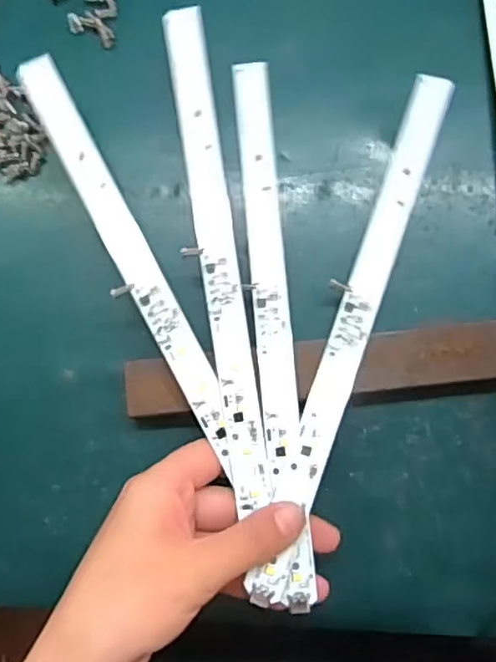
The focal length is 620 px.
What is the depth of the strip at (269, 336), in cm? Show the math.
Edge pixels: (245, 64), (297, 611)
True size ≈ 28.0 cm
Size in the image = √((297 - 245)² + (611 - 64)²) = 549 px
Depth = focal length × true size / size in the image = 620 × 28.0 / 549 = 31.6 cm
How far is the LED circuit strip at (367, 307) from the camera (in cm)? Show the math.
Edge pixels: (430, 75), (287, 605)
True size ≈ 27.6 cm
Size in the image = √((430 - 287)² + (605 - 75)²) = 549 px
Depth = focal length × true size / size in the image = 620 × 27.6 / 549 = 31.2 cm
